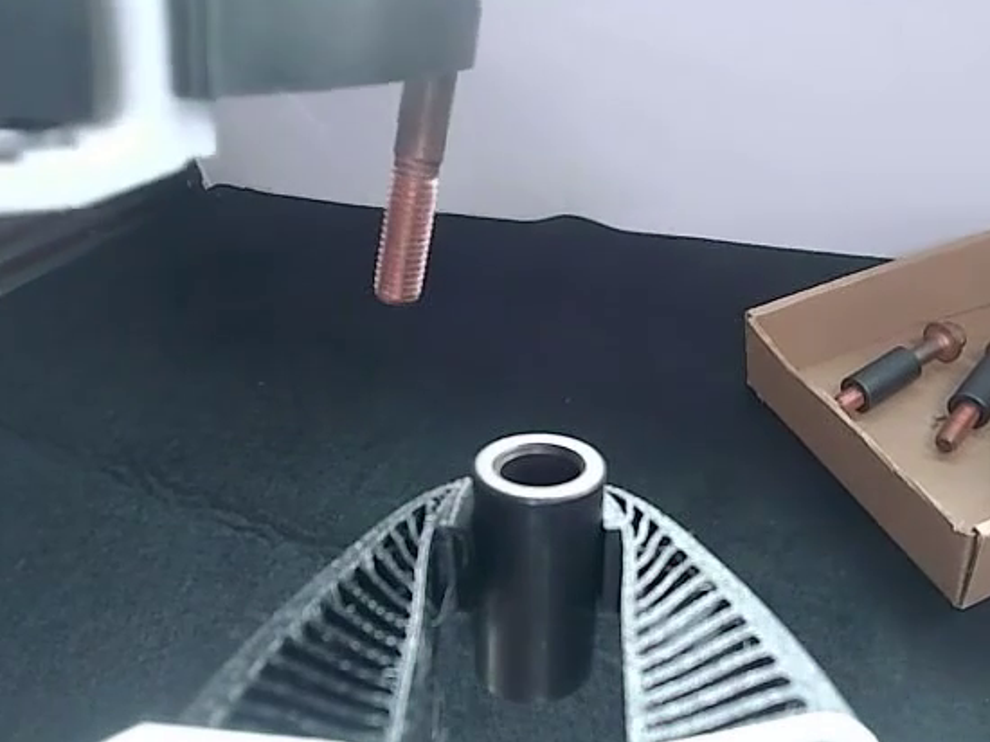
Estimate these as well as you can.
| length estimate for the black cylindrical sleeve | 43 mm. |
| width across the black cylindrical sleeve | 21 mm. |
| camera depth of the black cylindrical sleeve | 120 mm. |
